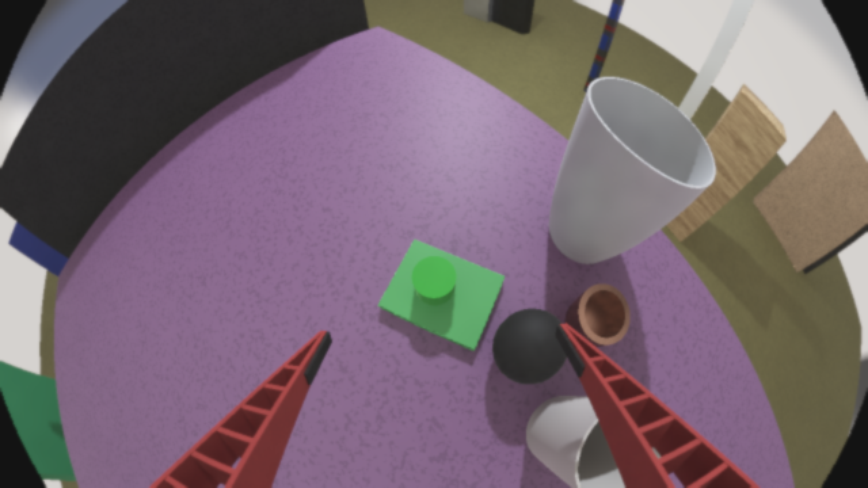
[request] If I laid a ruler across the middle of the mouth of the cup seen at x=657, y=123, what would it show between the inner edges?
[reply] 7.6 cm.
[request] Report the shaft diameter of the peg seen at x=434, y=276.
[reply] 2.5 cm.
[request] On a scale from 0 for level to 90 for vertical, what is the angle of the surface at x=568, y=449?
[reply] 90°.
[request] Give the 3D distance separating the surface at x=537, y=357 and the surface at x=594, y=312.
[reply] 7.5 cm.
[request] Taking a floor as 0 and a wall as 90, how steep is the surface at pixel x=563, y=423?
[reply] 89°.
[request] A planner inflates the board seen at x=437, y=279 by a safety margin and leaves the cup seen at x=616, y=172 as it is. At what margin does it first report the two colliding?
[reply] 4.6 cm.
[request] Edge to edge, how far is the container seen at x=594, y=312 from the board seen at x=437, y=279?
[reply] 4.8 cm.
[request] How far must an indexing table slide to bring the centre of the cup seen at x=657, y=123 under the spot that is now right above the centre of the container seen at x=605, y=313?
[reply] 7.0 cm.
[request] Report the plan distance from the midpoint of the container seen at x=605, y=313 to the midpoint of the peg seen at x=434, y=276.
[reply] 10.7 cm.
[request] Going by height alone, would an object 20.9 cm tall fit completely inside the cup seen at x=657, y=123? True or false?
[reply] False.
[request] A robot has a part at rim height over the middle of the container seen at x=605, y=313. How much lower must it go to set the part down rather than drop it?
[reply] 2.2 cm.
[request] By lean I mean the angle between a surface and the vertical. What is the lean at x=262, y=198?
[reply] 90°.
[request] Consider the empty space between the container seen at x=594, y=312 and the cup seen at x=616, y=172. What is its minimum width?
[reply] 1.8 cm.
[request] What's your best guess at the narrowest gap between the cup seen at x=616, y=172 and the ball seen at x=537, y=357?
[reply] 4.7 cm.
